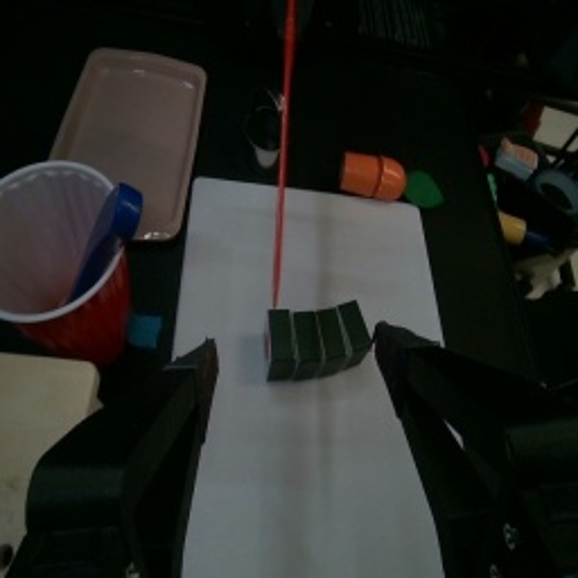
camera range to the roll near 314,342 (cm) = 32.3
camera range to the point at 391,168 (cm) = 44.3
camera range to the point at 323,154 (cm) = 49.4
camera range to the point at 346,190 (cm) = 45.8
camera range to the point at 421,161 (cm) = 51.6
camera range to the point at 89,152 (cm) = 42.7
